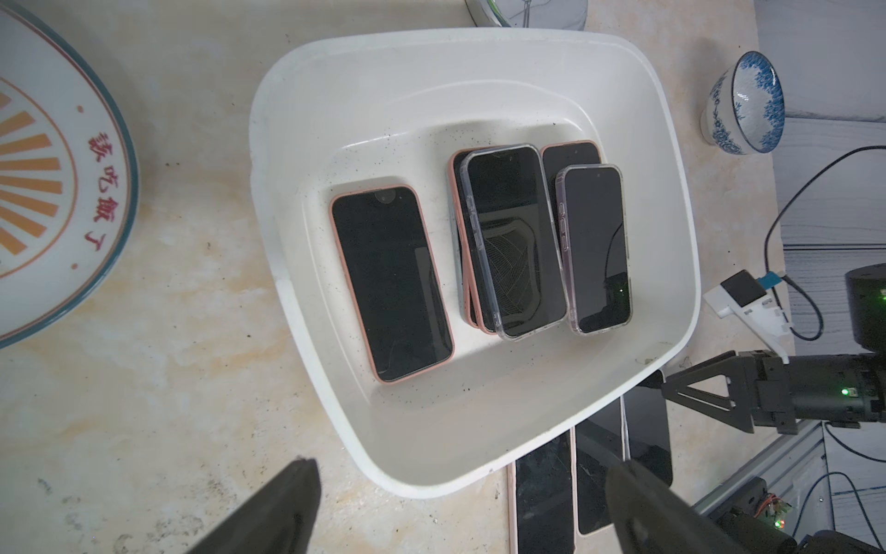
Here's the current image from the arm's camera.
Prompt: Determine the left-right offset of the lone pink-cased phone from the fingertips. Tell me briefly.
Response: About 5.0 cm left.

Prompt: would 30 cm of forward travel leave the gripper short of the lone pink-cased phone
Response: No.

